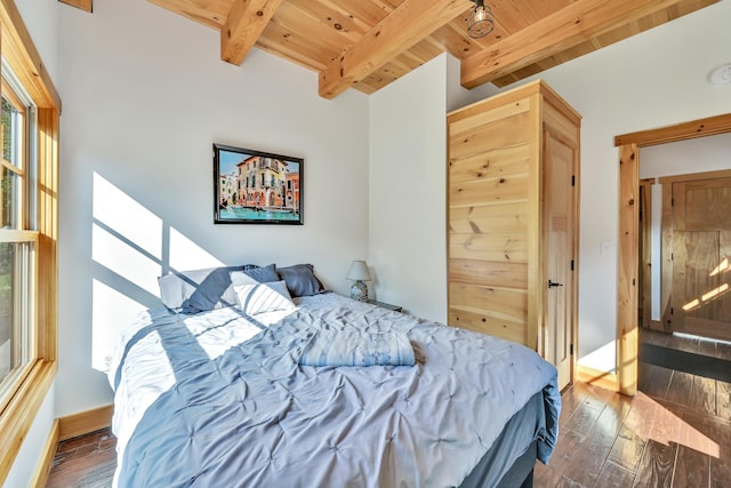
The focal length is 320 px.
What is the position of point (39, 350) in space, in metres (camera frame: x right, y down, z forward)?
(-1.81, 0.59, 1.76)

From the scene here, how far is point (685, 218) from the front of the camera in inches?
151

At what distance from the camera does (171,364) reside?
1267mm

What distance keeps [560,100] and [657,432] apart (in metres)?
2.34

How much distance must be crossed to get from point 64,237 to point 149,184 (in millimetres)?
571

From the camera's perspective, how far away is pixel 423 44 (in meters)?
2.61

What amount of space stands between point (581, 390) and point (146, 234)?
11.7 feet

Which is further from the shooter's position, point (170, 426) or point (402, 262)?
point (402, 262)

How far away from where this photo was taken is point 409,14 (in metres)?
2.11

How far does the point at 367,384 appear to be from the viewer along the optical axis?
1.10m

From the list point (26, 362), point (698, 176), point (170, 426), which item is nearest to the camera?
point (170, 426)

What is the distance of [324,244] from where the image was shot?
10.4 ft

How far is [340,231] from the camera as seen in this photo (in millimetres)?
3309

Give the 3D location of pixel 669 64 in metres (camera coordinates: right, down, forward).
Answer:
(2.25, -1.33, 2.34)

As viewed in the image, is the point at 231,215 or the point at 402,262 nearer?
the point at 231,215

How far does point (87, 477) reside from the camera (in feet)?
5.40

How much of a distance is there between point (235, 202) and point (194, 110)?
745 millimetres

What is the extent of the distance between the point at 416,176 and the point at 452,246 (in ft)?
2.52

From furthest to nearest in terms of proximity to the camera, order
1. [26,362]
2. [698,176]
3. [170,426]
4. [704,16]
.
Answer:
[698,176]
[704,16]
[26,362]
[170,426]

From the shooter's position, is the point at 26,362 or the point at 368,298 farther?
the point at 368,298

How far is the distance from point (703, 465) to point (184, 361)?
8.83 feet

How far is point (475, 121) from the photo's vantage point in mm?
2502

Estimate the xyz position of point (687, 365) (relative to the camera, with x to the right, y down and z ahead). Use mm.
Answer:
(3077, 1159, 3035)
